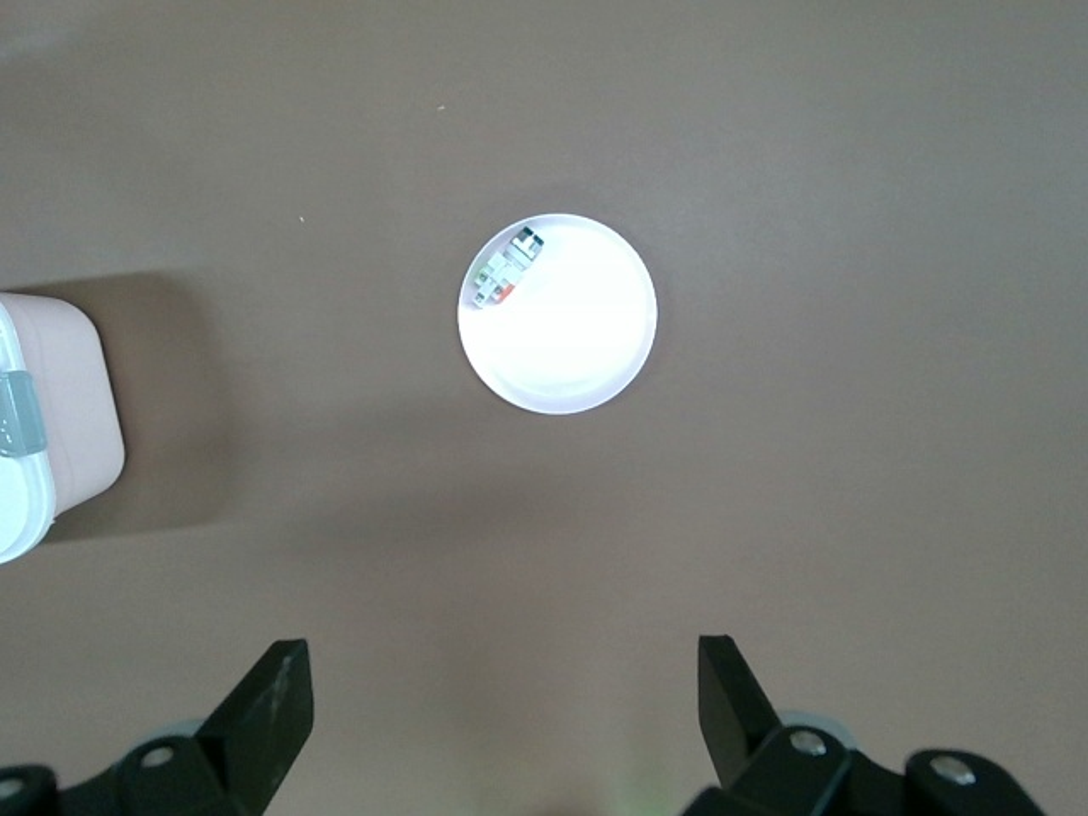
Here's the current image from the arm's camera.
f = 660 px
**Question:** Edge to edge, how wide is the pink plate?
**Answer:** 185 millimetres

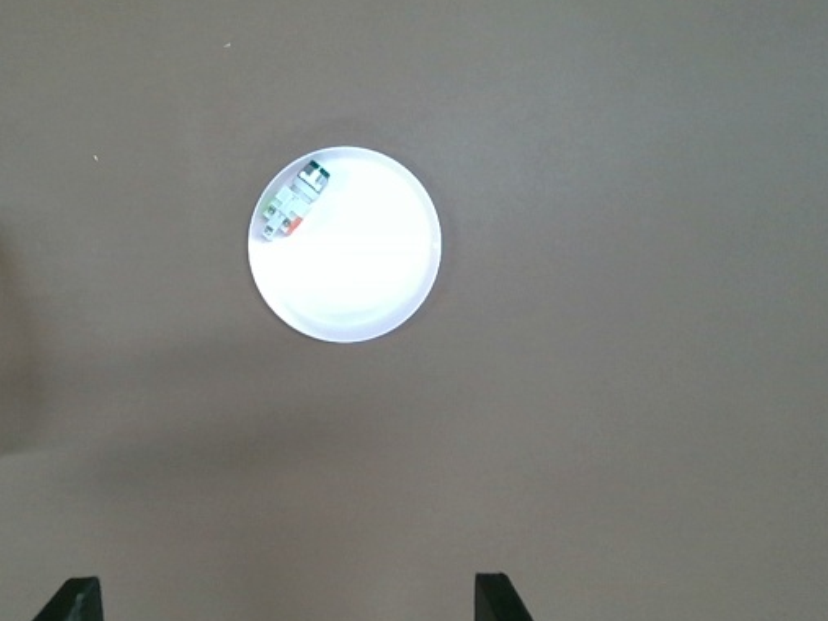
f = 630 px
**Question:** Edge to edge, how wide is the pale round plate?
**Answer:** 184 millimetres

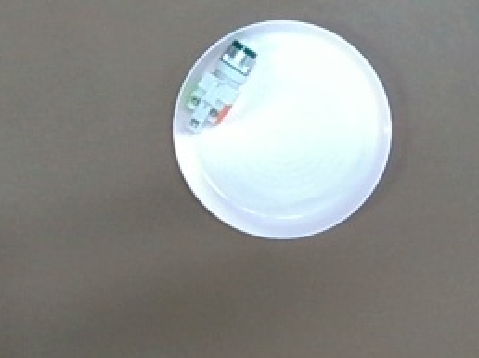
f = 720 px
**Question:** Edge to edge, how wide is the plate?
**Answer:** 185 millimetres

